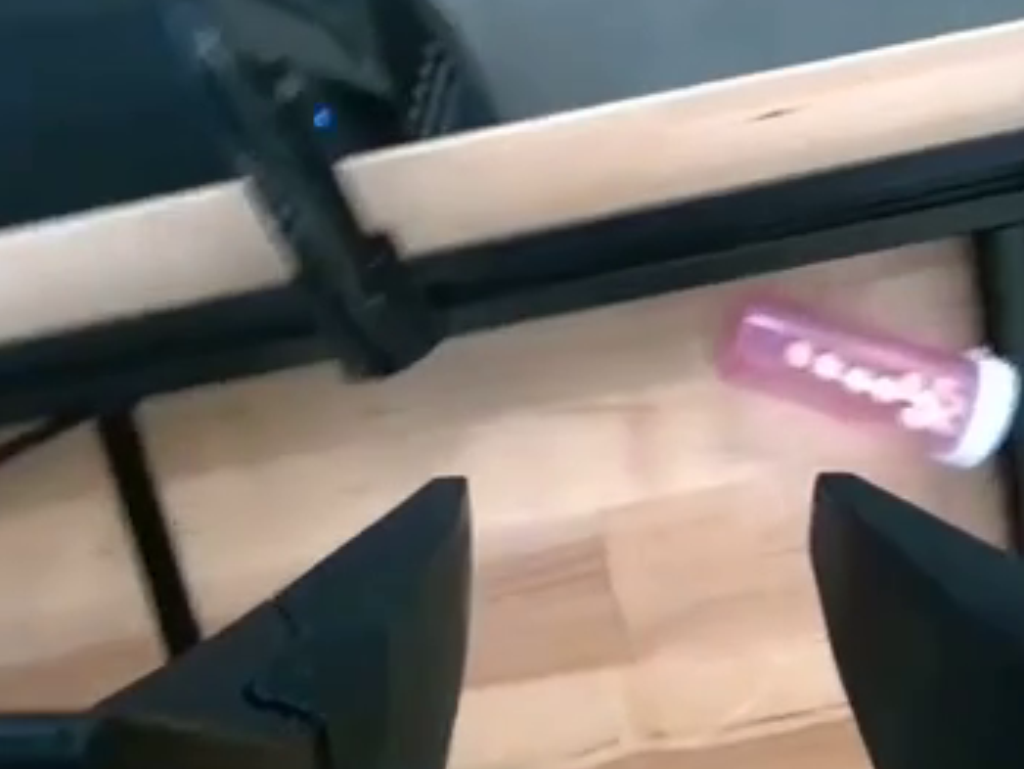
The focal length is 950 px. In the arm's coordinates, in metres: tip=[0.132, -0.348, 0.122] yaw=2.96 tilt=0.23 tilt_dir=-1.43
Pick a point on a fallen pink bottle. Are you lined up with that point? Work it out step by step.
Fallen pink bottle: at (867, 374)
Going straight down, the gripper lands at: (648, 351)
Gap right in the picture ≈ 0.054 m
Gap up in the picture ≈ -0.005 m
Picture right, in the arm's axes = (cos(yaw), sin(yaw)) = (cos(2.96), sin(2.96)) = (-0.984, 0.181)
Picture up, in the arm's axes = (-sin(yaw), cos(yaw)) = (-0.181, -0.984)
Move = gap right × picture right + gap up × picture up = 0.054 × (-0.984, 0.181) + (-0.005) × (-0.181, -0.984) = (-0.052, 0.015) m
Target = tip + move = (0.132, -0.348) + (-0.052, 0.015) = (0.080, -0.333) m
Length of the move = √((-0.052)² + 0.015²) = 0.054 m
Lined up (within 0.02 m)? 0.054 ≥ 0.02, so no
